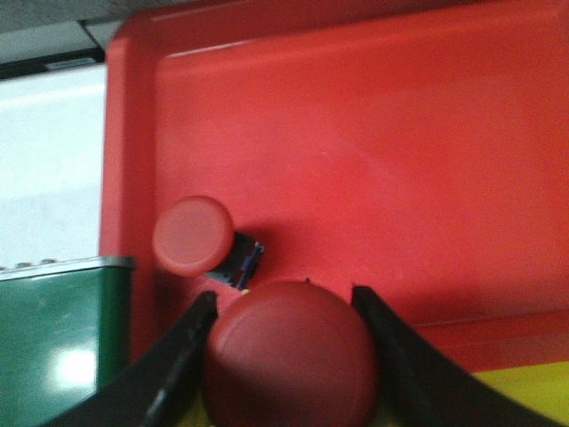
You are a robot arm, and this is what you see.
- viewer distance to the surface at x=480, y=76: 28.8 centimetres.
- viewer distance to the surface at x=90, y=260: 21.1 centimetres.
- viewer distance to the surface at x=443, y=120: 28.2 centimetres.
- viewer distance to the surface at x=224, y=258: 22.6 centimetres.
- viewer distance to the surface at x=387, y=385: 8.3 centimetres.
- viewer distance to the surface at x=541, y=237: 24.9 centimetres.
